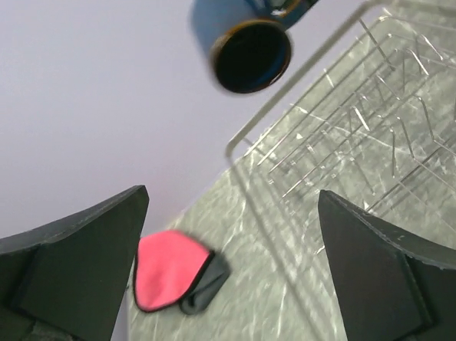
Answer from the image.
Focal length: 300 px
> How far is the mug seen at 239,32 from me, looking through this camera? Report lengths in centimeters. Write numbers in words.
Twenty centimetres
